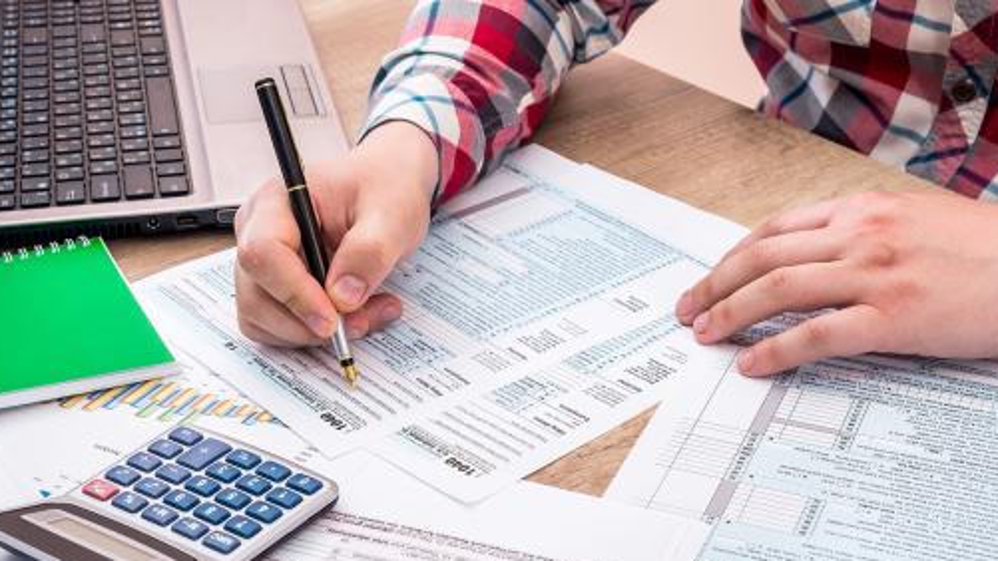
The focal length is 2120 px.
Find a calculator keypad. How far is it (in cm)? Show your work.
Location: (202, 490)
Endpoints: (82, 486), (313, 494)
Span in the image = √((313 − 82)² + (494 − 486)²) = 231 px
True span ≈ 8.7 cm
Depth = focal length × true span / span in the image = 2120 × 8.7 / 231 = 79.8 cm
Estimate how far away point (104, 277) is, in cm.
93.2
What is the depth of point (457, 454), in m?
0.83
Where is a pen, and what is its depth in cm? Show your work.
Location: (303, 209)
Endpoints: (267, 78), (351, 384)
Span in the image = √((351 − 267)² + (384 − 78)²) = 317 px
True span ≈ 13.6 cm
Depth = focal length × true span / span in the image = 2120 × 13.6 / 317 = 91.0 cm
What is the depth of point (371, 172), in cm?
94.7
